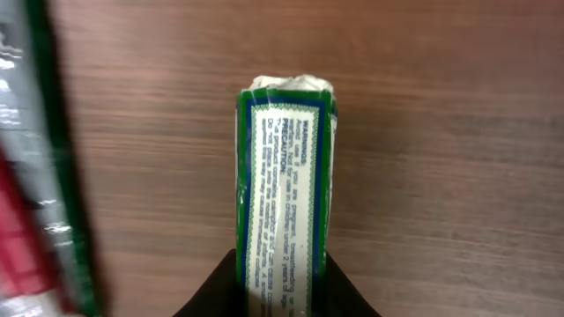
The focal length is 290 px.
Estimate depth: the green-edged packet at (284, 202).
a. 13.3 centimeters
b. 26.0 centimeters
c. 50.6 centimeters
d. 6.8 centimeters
d.
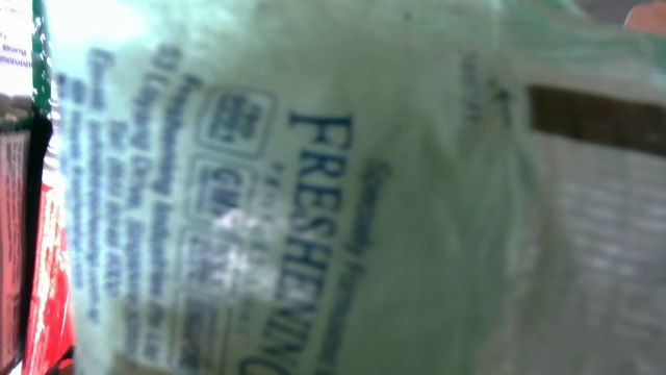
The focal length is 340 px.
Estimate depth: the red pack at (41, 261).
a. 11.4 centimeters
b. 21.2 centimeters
a.
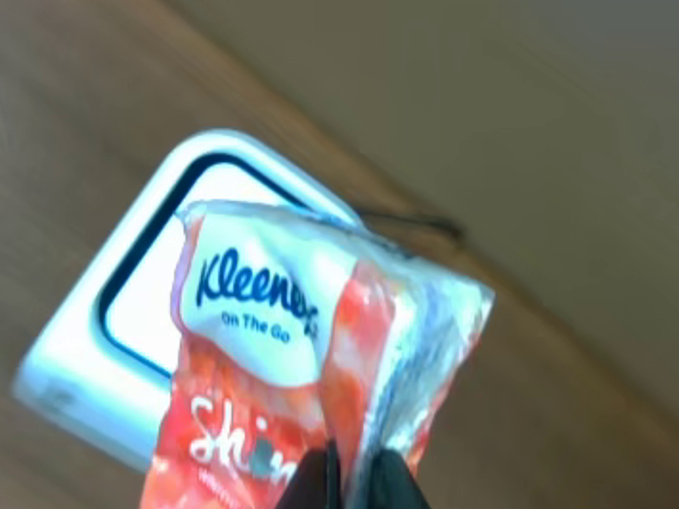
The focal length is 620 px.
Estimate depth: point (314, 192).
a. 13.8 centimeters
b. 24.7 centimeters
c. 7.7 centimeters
b.
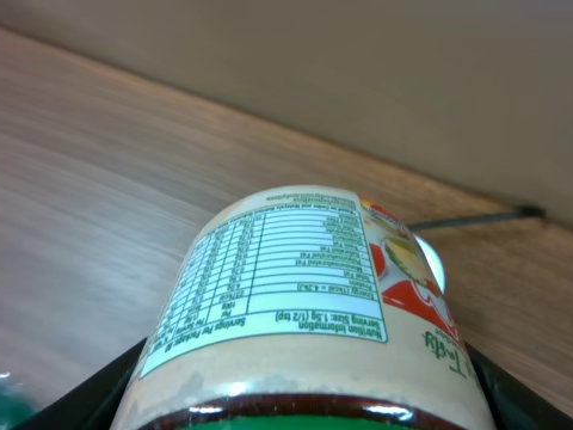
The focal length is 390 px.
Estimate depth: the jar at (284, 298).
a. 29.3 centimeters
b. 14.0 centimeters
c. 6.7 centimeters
c.
